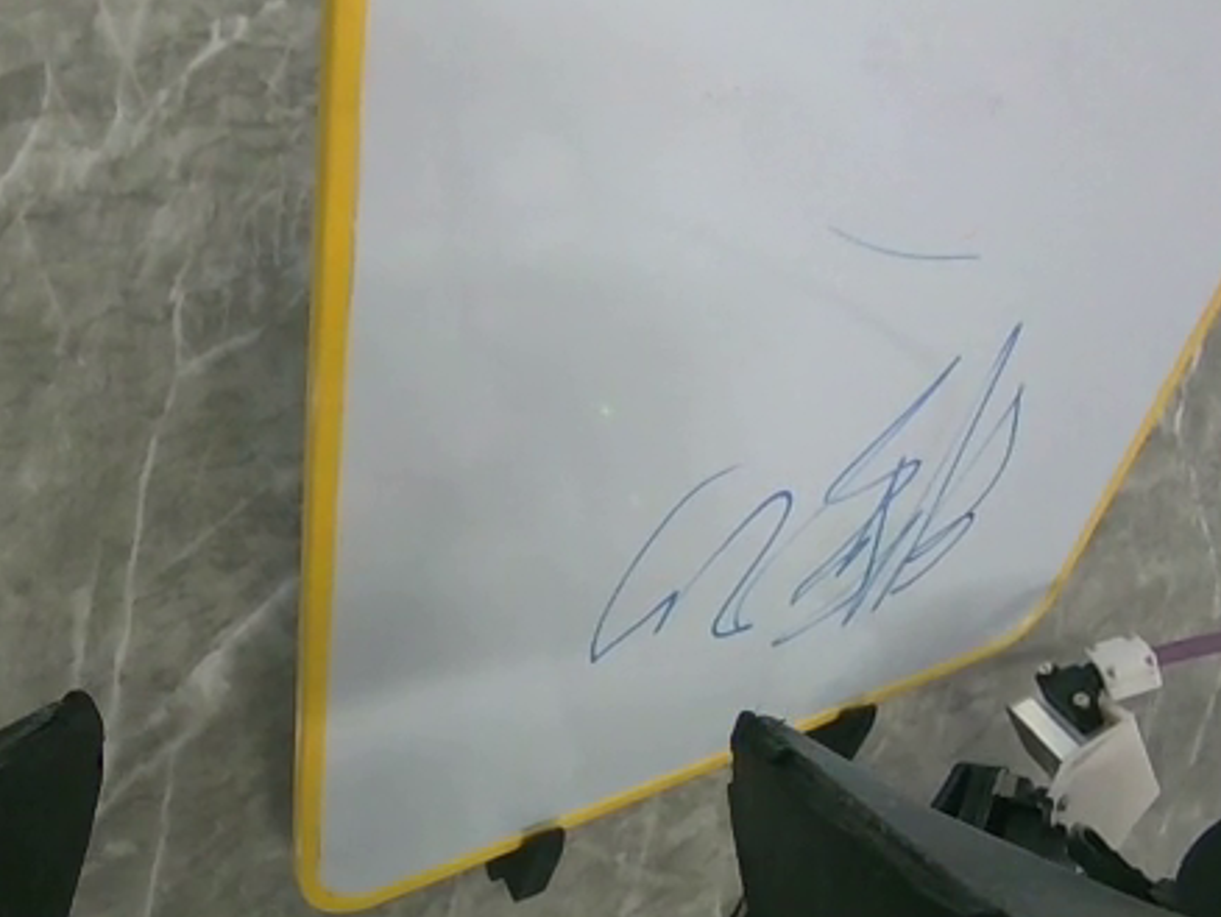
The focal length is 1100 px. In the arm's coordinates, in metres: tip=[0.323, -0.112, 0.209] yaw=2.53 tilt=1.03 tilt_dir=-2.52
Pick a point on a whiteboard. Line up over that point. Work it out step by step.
Whiteboard: pixel (773, 274)
Where the gripper would land: (122, 694)
Offset right in the picture: about 0.117 m
Offset up in the picture: about 0.103 m
Picture right, in the arm's axes = (cos(yaw), sin(yaw)) = (cos(2.53), sin(2.53)) = (-0.819, 0.574)
Picture up, in the arm's axes = (-sin(yaw), cos(yaw)) = (-0.574, -0.819)
Move = offset right * picture right + offset up * picture up = 0.117 * (-0.819, 0.574) + 0.103 * (-0.574, -0.819) = (-0.155, -0.017) m
Goal = tip + move = (0.323, -0.112) + (-0.155, -0.017) = (0.168, -0.129) m
Distance to move = sqrt((-0.155)^2 + (-0.017)^2) = 0.156 m
Lined up already (within 0.02 m)? 0.156 >= 0.02, so no
